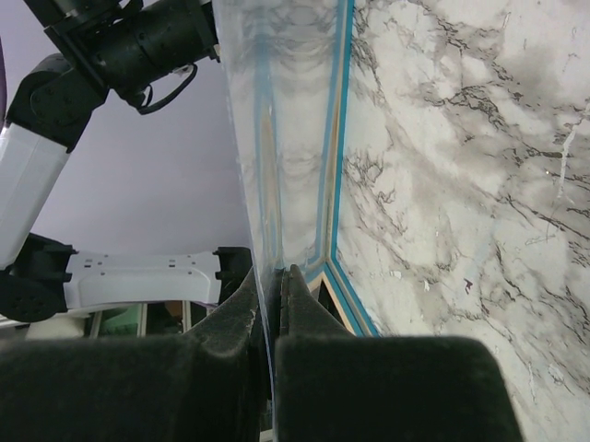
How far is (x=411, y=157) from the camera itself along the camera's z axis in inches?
9.94

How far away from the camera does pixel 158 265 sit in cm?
49.6

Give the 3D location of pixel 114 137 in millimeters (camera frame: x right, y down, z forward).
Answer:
(-337, -159, 661)

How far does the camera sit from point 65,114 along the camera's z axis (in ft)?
1.079

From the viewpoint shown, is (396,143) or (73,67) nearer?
(396,143)

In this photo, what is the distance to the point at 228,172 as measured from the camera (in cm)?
76.6

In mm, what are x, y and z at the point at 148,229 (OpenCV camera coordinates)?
(-329, 14, 796)

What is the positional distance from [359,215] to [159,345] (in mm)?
336

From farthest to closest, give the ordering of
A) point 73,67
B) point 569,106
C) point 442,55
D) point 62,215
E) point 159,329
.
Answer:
1. point 159,329
2. point 62,215
3. point 73,67
4. point 442,55
5. point 569,106

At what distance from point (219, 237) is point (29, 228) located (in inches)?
19.34

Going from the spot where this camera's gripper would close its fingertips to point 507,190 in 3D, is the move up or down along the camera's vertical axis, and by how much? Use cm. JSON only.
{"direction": "up", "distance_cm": 3.6}

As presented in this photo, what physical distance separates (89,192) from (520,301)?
29.58 inches

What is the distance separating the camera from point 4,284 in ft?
1.334

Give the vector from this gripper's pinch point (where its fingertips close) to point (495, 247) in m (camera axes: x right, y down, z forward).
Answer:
(0.109, -0.007, 0.039)

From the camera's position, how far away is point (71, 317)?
2.544 meters

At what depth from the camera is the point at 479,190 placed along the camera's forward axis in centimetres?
19.2

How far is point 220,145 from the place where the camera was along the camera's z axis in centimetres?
72.3

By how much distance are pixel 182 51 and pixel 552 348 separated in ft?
1.127

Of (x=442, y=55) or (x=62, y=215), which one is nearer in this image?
(x=442, y=55)

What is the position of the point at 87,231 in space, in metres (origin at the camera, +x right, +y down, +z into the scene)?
(-0.442, 0.017, 0.752)

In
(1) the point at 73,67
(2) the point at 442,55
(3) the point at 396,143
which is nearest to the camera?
(2) the point at 442,55

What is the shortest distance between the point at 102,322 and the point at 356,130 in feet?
9.428

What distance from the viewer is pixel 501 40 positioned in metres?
0.164

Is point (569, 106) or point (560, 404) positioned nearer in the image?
point (569, 106)

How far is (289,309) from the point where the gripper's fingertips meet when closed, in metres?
0.057

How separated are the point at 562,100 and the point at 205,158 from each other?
66.6 centimetres

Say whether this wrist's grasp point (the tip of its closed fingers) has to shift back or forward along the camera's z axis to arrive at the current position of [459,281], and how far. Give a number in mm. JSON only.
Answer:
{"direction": "forward", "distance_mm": 72}
